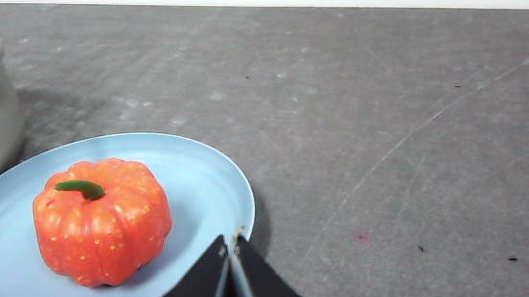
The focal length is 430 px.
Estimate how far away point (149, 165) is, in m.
0.36
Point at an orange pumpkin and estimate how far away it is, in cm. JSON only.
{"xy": [102, 214], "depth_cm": 23.8}
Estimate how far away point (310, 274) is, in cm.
26.4
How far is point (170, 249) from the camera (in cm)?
28.5
